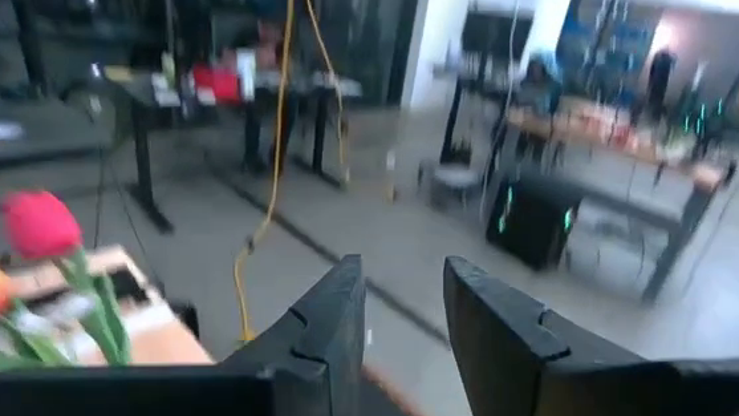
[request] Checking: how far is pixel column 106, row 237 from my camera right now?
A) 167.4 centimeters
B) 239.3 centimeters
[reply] B
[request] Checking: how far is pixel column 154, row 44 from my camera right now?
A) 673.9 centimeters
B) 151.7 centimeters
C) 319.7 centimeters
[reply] C
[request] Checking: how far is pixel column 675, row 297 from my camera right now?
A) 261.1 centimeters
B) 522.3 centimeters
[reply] A
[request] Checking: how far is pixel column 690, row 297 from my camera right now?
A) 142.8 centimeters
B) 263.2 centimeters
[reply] B
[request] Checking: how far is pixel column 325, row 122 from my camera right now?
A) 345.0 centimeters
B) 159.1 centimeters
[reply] A
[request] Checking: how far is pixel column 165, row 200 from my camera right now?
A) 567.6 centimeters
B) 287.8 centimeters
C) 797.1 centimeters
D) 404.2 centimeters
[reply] B
